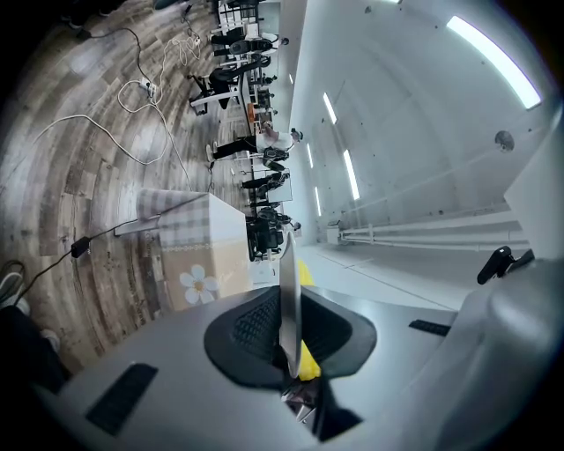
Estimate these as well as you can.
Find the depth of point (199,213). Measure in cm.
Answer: 48.5 cm
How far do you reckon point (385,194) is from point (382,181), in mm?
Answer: 332 mm
